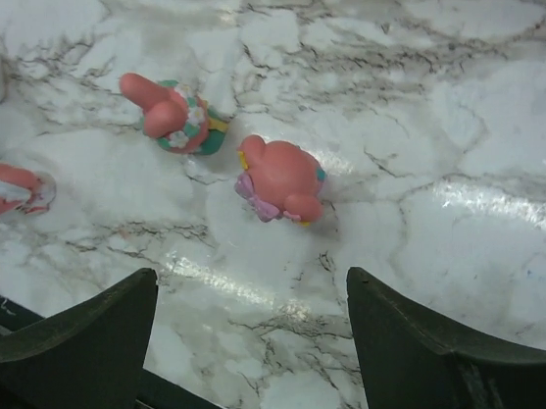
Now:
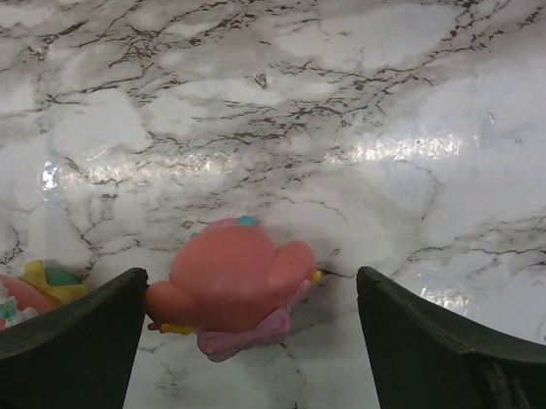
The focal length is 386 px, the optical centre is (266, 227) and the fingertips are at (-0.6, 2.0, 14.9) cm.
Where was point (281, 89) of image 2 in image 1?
[397, 36]
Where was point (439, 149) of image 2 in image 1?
[495, 106]
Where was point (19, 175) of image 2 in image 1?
[214, 48]
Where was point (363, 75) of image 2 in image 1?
[457, 40]
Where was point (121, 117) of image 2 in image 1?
[287, 28]
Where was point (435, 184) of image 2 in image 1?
[483, 131]
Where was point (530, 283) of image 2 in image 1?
[531, 226]
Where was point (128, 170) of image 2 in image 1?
[278, 63]
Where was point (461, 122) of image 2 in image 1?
[519, 91]
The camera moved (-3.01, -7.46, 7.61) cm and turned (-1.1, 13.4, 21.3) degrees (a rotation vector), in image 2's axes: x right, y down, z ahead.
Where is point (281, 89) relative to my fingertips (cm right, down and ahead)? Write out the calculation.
Same point in image 1: (397, 36)
Lens distortion: small
Corrected for the turn = (397, 36) rotated by (1.1, -13.4, -21.3) degrees = (228, 15)
Shift in y = 15 - 89 = -74 px
Pixels from centre = 15 - 227 = -212 px
Depth = (focal length × move down - pixels from centre × move ahead) / shift = (386 × (-7.46) - (-212) × 7.61) / (-74) = (-2879.56 - (-1613.32)) / (-74) = -1266.24 / (-74) = 17.1 cm
Right of the camera = (x - centre x) × depth / focal length = (281 - 266) × 17.1 / 386 = 0.7 cm
Down from the camera = (y - centre y) × depth / focal length = (89 - 227) × 17.1 / 386 = -6.1 cm
From the fingertips = (right, down, depth) - fingertips = (0.7, -6.1, 17.1) - (-0.6, 2.0, 14.9) = (1.3, -8.1, 2.2) cm
Is that point where the fingertips would close? no
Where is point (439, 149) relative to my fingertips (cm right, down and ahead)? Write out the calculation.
Same point in image 1: (495, 106)
Lens distortion: small
Corrected for the turn = (495, 106) rotated by (1.1, -13.4, -21.3) degrees = (335, 55)
Shift in x = 335 - 439 = -104 px
Pixels from centre = 335 - 266 = 69 px
Depth = (focal length × move right - pixels from centre × move ahead) / shift = (386 × (-3.01) - 69 × 7.61) / (-104) = (-1161.86 - 525.09) / (-104) = -1686.95 / (-104) = 16.2 cm
Right of the camera = (x - centre x) × depth / focal length = (439 - 266) × 16.2 / 386 = 7.3 cm
Down from the camera = (y - centre y) × depth / focal length = (149 - 227) × 16.2 / 386 = -3.3 cm
From the fingertips = (right, down, depth) - fingertips = (7.3, -3.3, 16.2) - (-0.6, 2.0, 14.9) = (7.9, -5.3, 1.3) cm
Is that point where the fingertips would close? no
